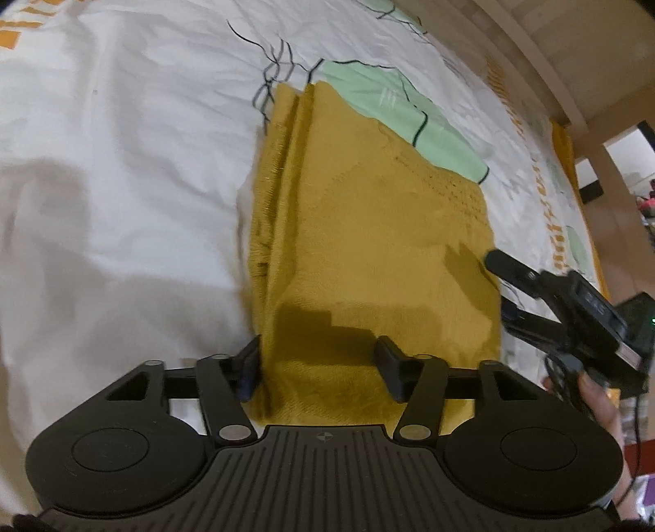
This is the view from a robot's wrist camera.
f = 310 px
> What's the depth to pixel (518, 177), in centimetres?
~42.2 cm.
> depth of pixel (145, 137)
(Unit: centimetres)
~13.1 cm.
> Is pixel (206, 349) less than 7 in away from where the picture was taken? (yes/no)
Yes.
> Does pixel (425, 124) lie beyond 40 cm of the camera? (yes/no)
No.
